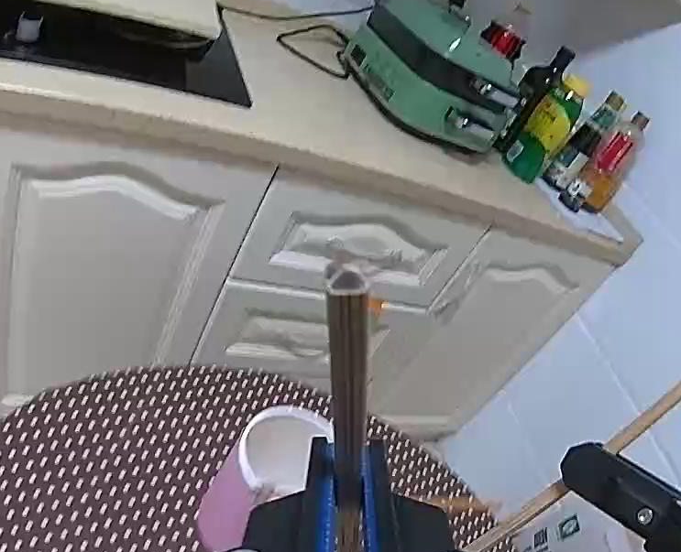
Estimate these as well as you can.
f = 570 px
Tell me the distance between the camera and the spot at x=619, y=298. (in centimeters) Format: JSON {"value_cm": 113.4}
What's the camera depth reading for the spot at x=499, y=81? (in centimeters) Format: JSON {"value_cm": 88.6}
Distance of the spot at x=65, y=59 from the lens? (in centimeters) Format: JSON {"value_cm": 62.1}
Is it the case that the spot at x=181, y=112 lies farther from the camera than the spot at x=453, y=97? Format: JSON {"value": false}
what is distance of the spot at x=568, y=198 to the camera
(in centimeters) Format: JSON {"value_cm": 109.7}
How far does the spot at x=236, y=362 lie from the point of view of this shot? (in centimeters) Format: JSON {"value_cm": 102.5}
